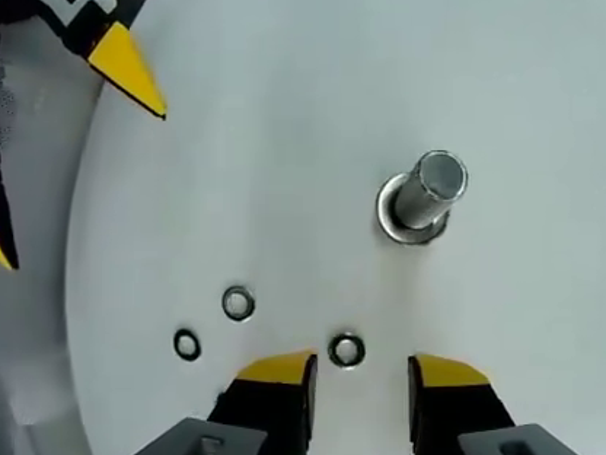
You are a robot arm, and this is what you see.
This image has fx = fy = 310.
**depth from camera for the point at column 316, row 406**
Around 14.3 cm

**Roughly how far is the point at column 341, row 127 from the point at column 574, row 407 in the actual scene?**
Around 23.4 cm

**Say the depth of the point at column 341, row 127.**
Around 16.6 cm

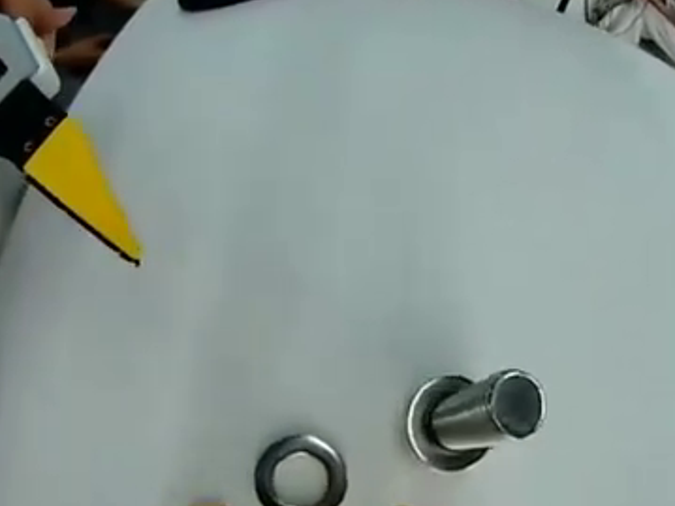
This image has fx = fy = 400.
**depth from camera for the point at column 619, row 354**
Around 16.2 cm

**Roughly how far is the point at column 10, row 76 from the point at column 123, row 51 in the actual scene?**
Around 23.7 cm

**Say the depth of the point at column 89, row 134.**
Around 22.0 cm

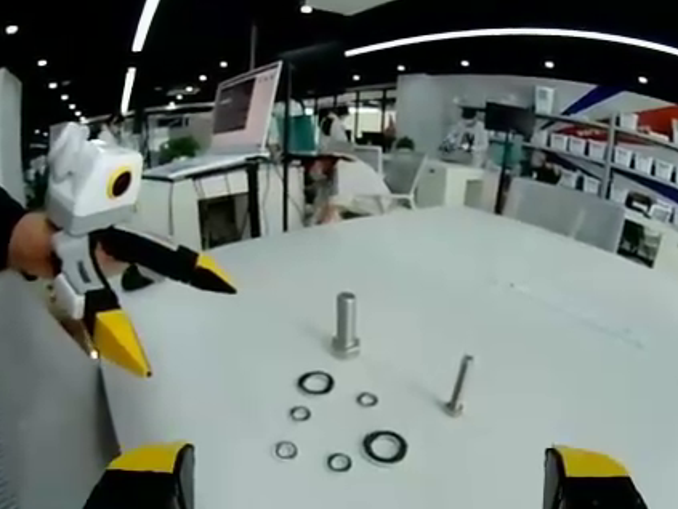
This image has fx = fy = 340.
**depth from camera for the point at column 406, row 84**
Around 482.2 cm

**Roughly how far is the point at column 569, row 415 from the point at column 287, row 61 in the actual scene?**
Around 216.9 cm

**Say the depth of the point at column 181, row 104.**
Around 435.0 cm

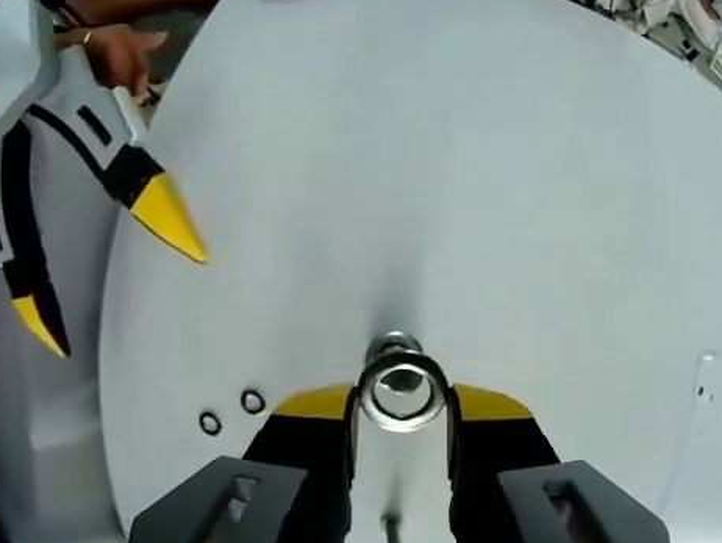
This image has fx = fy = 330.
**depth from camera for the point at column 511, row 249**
Around 21.5 cm

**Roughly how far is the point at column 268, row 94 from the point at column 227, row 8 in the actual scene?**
Around 16.0 cm

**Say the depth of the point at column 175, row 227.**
Around 14.3 cm

